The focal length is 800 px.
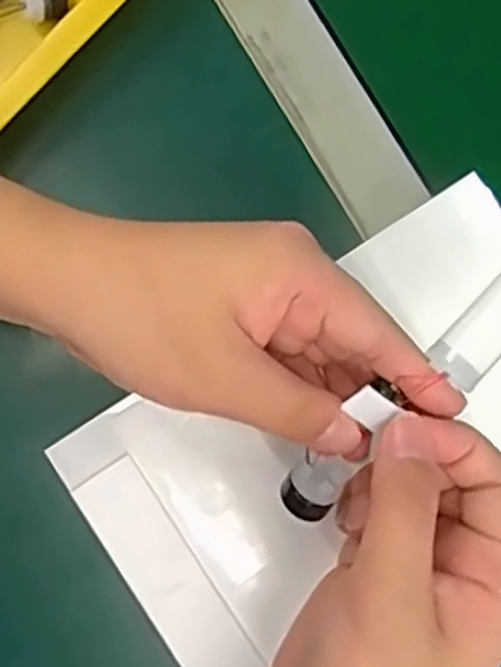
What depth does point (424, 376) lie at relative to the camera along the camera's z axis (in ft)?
0.940

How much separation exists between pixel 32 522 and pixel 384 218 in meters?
0.213

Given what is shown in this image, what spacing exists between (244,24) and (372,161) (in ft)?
0.307

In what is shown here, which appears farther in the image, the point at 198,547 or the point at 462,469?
the point at 198,547

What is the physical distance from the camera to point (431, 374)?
286mm

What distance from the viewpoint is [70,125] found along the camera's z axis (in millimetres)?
380

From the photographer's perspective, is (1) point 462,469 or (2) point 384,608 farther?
(1) point 462,469

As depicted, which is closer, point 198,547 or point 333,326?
point 333,326

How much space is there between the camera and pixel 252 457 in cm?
38.8

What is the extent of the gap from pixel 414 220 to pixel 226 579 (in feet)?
0.604

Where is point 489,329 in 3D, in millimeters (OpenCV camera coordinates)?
(83, -2, 277)

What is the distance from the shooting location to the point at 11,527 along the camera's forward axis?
1.234 ft

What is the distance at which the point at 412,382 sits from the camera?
28.9 centimetres

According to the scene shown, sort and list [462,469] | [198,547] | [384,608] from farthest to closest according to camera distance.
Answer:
[198,547]
[462,469]
[384,608]

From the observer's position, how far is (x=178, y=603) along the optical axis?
0.369m

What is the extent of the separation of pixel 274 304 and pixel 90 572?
172 mm

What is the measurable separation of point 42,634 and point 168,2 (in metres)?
0.288

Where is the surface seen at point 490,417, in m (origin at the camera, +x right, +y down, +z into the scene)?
(0.118, 0.041, 0.394)

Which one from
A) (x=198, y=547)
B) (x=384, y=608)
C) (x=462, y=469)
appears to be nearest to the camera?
(x=384, y=608)

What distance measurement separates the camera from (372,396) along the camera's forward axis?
291 millimetres

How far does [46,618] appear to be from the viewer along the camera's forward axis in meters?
0.371

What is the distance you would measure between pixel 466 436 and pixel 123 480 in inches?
6.14

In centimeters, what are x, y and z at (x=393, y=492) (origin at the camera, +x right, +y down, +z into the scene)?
(4.9, 5.3, 27.9)
